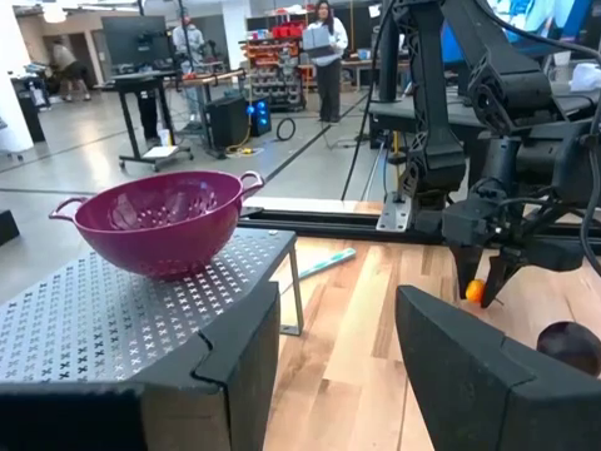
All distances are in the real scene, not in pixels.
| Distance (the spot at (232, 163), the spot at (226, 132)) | 0.5 m |
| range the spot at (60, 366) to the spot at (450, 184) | 0.6 m |
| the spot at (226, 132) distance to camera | 4.2 m |
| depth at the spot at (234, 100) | 4.2 m |
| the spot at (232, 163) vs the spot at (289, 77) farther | The spot at (289, 77) |
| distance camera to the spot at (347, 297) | 0.6 m |
